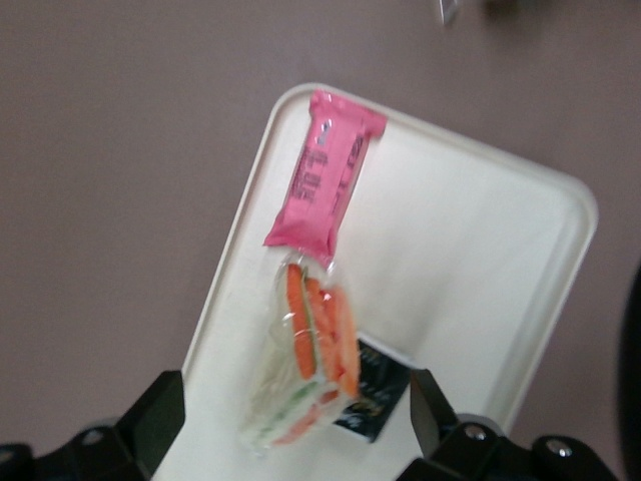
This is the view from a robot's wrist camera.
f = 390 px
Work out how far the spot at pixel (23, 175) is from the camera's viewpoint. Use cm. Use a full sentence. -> The estimated depth of the spot at pixel (23, 175) from the camera is 30.7 centimetres.
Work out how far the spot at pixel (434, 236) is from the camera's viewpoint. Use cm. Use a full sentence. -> The estimated depth of the spot at pixel (434, 236) from the camera is 30.9 centimetres.
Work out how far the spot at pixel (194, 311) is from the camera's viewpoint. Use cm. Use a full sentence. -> The estimated depth of the spot at pixel (194, 311) from the camera is 31.5 centimetres.
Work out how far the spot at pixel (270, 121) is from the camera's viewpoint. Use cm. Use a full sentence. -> The estimated depth of the spot at pixel (270, 121) from the camera is 29.0 centimetres.
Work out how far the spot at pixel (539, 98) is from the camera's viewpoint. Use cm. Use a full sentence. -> The estimated depth of the spot at pixel (539, 98) from the camera is 30.1 centimetres.
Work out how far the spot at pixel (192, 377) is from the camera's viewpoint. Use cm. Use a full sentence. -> The estimated depth of the spot at pixel (192, 377) from the camera is 31.9 centimetres.
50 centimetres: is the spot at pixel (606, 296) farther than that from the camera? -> nope
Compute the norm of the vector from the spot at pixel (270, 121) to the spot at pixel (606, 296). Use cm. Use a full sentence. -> The real-world distance between the spot at pixel (270, 121) and the spot at pixel (606, 296) is approximately 30.5 centimetres.
